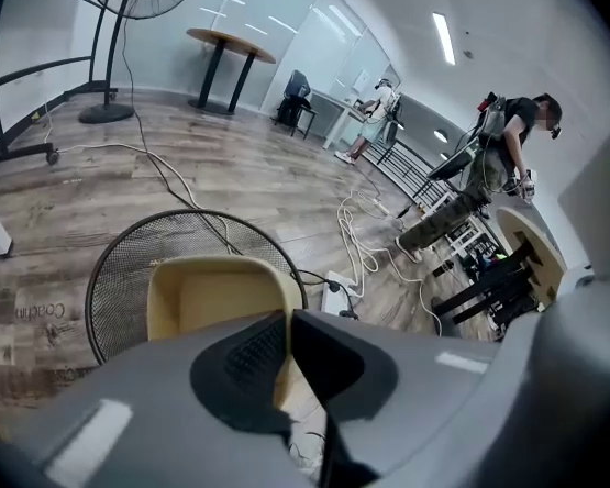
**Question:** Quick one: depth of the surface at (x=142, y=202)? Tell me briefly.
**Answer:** The camera is separated from the surface at (x=142, y=202) by 15.5 inches.

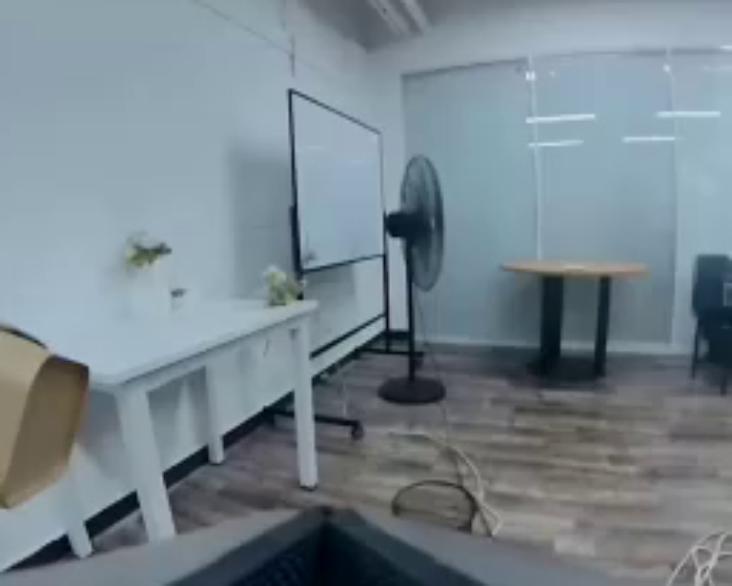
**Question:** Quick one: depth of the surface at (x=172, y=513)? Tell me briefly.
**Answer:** The camera is separated from the surface at (x=172, y=513) by 58.3 inches.

